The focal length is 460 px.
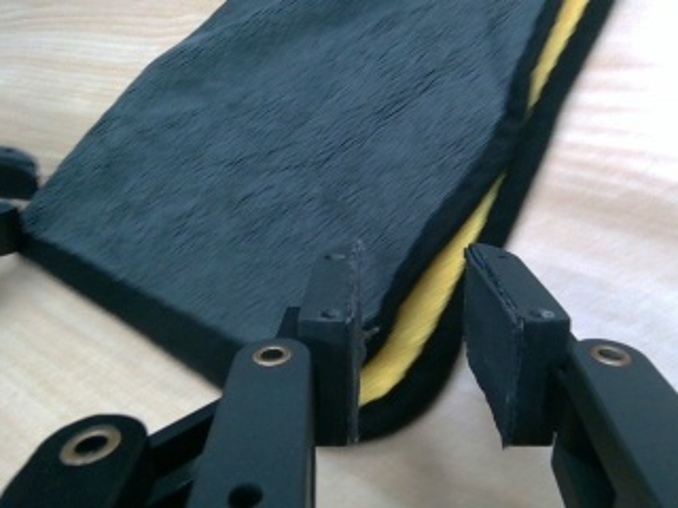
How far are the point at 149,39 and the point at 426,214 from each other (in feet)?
0.761

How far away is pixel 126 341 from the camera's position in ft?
0.553

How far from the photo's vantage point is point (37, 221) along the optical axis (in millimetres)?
218

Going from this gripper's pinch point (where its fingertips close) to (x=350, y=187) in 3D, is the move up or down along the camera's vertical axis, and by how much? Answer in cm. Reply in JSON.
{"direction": "up", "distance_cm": 3.0}

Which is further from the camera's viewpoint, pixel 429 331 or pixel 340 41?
pixel 340 41

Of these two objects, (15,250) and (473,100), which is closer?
(473,100)

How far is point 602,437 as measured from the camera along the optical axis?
0.054m

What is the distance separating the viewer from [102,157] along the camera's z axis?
222mm

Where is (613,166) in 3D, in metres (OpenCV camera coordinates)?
(0.086, -0.028, 0.137)

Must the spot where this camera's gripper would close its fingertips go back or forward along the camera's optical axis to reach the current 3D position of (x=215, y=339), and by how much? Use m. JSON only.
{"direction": "forward", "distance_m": 0.038}

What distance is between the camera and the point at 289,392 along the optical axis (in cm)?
6.1

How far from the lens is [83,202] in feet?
0.707

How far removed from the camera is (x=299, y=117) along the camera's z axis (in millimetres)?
194

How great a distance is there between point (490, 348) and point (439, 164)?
8.9 cm

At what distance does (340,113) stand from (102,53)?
0.638 feet

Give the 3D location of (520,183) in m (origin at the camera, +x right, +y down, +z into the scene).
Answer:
(0.059, -0.023, 0.145)

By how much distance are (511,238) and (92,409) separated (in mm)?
147

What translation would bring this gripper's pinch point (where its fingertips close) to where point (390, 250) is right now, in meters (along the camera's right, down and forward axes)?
(-0.002, -0.007, 0.030)

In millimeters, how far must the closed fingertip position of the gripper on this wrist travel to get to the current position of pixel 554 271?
46

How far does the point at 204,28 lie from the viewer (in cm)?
25.5

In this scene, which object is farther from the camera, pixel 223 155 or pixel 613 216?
pixel 223 155

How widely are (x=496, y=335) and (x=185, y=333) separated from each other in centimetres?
11.4

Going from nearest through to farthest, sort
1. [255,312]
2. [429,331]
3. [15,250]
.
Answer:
1. [429,331]
2. [255,312]
3. [15,250]

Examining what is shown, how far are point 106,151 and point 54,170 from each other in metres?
0.043

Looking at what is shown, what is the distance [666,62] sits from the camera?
0.150 meters

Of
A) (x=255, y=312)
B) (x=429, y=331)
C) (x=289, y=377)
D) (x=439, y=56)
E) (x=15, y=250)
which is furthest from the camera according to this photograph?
(x=15, y=250)

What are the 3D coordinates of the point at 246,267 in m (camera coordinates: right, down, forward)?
(-0.031, 0.005, 0.162)
